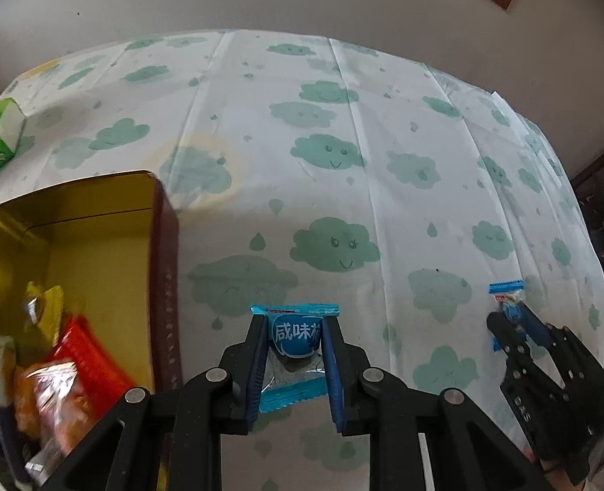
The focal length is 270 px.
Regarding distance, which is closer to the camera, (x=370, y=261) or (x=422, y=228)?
(x=370, y=261)

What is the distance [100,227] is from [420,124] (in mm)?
352

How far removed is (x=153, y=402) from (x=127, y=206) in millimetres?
160

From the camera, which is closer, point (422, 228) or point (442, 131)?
point (422, 228)

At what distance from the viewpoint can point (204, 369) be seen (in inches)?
5.95

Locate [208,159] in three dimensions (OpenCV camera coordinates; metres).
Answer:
(-0.079, -0.074, 0.214)

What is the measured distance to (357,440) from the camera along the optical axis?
0.146m

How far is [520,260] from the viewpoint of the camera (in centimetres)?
23.5

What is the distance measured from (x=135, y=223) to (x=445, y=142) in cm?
33.7

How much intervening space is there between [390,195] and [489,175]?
0.575 feet

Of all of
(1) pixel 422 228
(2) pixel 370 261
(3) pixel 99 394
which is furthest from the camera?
(1) pixel 422 228

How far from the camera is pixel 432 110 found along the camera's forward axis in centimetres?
30.9

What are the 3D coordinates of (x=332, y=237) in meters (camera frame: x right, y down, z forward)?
(0.023, -0.006, 0.203)

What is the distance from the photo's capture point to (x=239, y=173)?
213 mm

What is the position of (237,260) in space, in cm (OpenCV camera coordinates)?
(-4.5, 1.0, 18.4)

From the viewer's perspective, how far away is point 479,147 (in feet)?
0.978

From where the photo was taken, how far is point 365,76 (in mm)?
311

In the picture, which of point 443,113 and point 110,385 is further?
point 443,113

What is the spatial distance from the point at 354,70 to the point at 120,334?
0.396 metres

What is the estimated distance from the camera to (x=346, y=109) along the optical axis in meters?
0.270

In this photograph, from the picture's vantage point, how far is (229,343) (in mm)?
161

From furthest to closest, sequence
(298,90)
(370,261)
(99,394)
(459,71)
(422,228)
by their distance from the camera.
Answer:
(459,71) > (298,90) > (422,228) > (370,261) > (99,394)

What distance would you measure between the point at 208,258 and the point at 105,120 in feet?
0.703
